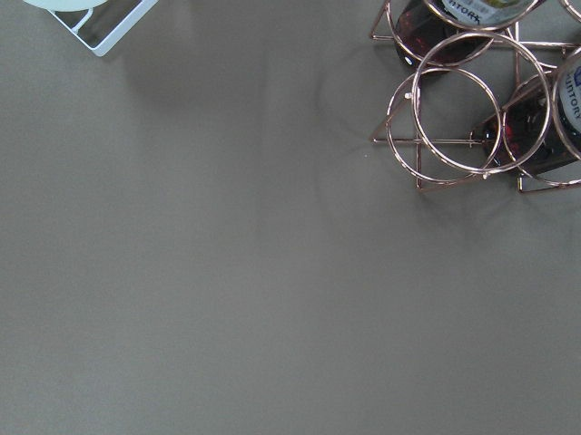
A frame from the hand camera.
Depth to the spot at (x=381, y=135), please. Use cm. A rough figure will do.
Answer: 37 centimetres
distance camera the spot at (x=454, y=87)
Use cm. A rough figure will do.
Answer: 37 centimetres
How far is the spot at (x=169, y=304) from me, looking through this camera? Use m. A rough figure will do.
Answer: 0.36 metres
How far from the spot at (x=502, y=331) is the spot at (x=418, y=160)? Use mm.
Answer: 165 millimetres
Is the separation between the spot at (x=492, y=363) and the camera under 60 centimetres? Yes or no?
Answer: yes
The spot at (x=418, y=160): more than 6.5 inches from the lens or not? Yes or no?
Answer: yes
